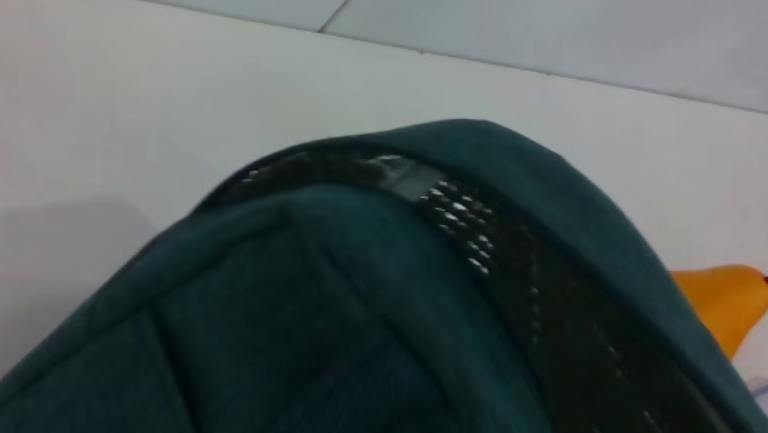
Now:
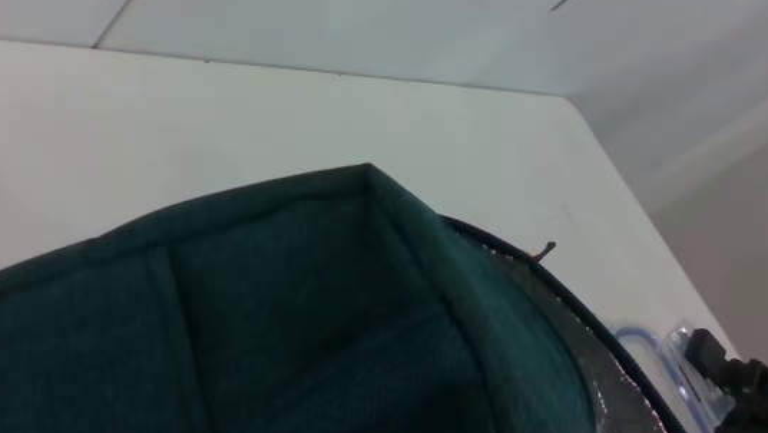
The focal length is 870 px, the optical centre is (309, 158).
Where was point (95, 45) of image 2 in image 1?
[320, 29]
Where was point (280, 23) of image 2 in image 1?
[497, 17]
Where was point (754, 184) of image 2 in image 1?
out of view
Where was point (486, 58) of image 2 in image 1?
[701, 67]
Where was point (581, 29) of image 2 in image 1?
out of view
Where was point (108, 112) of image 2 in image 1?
[329, 95]
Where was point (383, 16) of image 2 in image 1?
[602, 15]
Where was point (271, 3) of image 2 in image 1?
out of view
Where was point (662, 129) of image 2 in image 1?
out of view
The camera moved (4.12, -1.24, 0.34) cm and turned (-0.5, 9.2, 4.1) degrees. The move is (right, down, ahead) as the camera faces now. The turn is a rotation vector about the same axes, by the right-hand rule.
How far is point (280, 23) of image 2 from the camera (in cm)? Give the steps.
Match in image 1: (497, 17)
Lens distortion: small
Corrected for the turn = (497, 17) rotated by (0.5, -9.2, -4.1) degrees = (344, 4)
Shift in x = 344 - 280 = 64 px
Pixels from centre = 344 - 309 = 35 px
Depth = (focal length * move right - pixels from centre * move ahead) / shift = (870 * 4.12 - 35 * 0.34) / 64 = (3584.4 - 11.9) / 64 = 3572.5 / 64 = 55.8 cm
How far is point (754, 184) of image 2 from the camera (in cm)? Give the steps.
Match in image 1: out of view, so can't triangulate
Depth by eye ~ 148.7 cm
